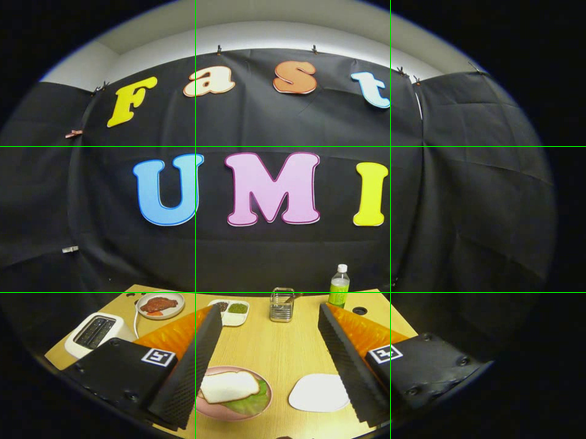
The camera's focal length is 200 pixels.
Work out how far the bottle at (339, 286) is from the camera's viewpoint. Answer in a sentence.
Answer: It's roughly 22.4 inches from the lens.
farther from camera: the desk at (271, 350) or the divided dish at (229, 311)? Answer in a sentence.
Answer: That's the divided dish.
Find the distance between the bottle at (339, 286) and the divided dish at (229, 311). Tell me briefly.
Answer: Roughly 15.0 inches in a straight line.
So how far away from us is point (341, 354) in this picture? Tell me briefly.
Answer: Somewhere near 3.3 inches.
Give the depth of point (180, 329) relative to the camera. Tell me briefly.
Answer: 3.6 inches.
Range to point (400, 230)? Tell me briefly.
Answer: Roughly 33.6 inches.
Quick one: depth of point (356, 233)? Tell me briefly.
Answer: About 32.0 inches from the camera.
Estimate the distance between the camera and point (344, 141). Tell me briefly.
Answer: 29.6 inches or so.
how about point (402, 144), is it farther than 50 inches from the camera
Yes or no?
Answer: No
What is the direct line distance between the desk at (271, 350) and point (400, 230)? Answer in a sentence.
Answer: I get 30.9 inches.
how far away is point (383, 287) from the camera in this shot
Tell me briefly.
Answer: About 35.2 inches.
